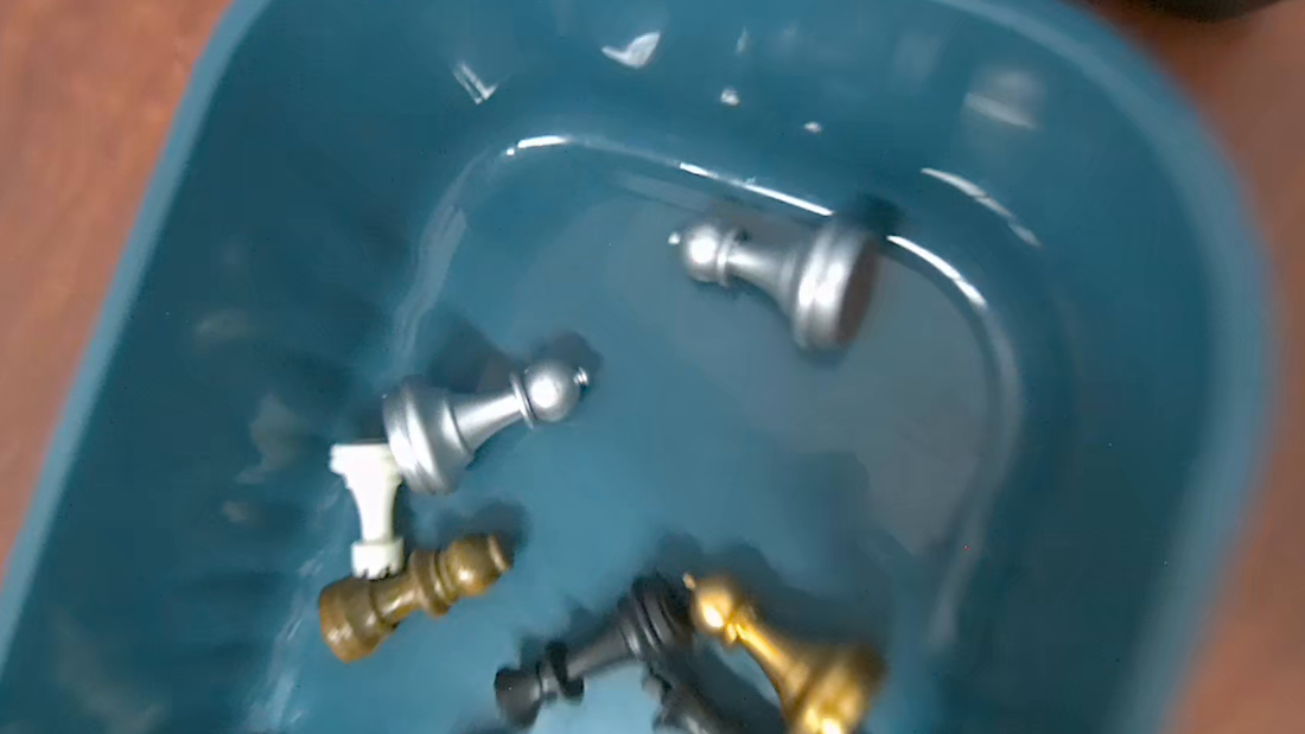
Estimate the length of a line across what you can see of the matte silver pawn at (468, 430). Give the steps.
Physical span ≈ 3.8 cm
Edge pixels: (388, 442), (567, 416)
Span in pixels = √((567 − 388)² + (442 − 416)²) = 181 px
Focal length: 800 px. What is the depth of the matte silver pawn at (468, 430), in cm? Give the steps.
Distance from the camera = focal length × physical span / span in pixels = 800 × 3.8 / 181 = 16.8 cm
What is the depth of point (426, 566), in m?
0.17
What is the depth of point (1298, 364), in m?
0.15
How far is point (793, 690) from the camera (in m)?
0.15
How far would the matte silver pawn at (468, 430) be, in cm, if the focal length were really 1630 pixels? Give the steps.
Distance from the camera = focal length × physical span / span in pixels = 1630 × 3.8 / 181 = 34.2 cm
